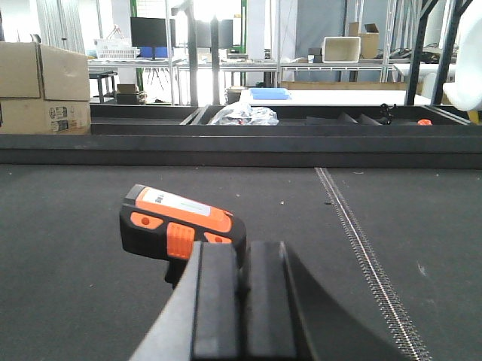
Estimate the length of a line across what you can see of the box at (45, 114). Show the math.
Real size ≈ 8.1 cm
Opposite edges: (45, 101), (45, 133)
Size in the image = 133 - 101 = 32 px
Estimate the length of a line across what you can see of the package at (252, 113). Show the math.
Real size ≈ 27.1 cm
Opposite edges: (217, 113), (276, 114)
Size in the image = √((276 - 217)² + (114 - 113)²) = 59 px
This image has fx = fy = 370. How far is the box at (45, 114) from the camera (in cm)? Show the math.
Distance = focal length × real size / size in the image = 370 × 8.1 / 32 = 93.7 cm
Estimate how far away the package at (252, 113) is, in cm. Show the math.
Distance = focal length × real size / size in the image = 370 × 27.1 / 59 = 169.9 cm
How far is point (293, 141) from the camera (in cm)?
91.6
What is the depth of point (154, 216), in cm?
29.8
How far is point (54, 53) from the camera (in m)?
0.972
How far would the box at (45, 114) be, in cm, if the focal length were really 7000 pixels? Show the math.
Distance = focal length × real size / size in the image = 7000 × 8.1 / 32 = 1771.9 cm
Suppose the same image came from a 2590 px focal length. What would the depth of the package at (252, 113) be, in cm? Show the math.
Distance = focal length × real size / size in the image = 2590 × 27.1 / 59 = 1189.6 cm
